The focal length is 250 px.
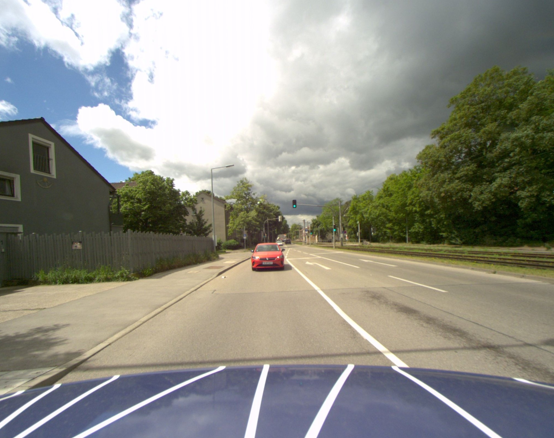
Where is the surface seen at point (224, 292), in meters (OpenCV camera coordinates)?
(-1.76, 2.45, 8.04)

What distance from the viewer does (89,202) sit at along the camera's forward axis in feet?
55.1

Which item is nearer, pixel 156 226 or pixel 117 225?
pixel 117 225

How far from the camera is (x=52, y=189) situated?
14.4 metres

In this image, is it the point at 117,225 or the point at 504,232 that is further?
the point at 504,232

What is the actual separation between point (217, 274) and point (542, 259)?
16.9m

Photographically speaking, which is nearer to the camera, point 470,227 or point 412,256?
point 412,256

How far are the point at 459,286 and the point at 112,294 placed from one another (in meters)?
11.2

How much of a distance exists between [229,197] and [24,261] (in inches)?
1527

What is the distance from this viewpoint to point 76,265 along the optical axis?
31.6 ft

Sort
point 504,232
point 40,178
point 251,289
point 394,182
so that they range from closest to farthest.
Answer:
1. point 251,289
2. point 40,178
3. point 504,232
4. point 394,182

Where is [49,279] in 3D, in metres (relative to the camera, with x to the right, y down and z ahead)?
(-9.10, 2.40, 9.44)

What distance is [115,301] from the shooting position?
6.80 meters

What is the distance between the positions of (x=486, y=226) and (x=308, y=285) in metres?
27.7

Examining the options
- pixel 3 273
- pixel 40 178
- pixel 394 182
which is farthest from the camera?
pixel 394 182

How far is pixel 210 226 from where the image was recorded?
137 feet

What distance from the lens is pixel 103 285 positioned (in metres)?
9.50

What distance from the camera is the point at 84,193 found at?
54.1 feet

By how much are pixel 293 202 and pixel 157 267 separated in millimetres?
21916

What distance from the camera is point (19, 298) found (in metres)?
7.63

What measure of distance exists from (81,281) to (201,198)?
4423 centimetres

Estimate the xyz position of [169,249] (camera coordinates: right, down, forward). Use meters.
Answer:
(-5.92, 1.68, 13.43)

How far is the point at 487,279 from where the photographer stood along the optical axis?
903 cm
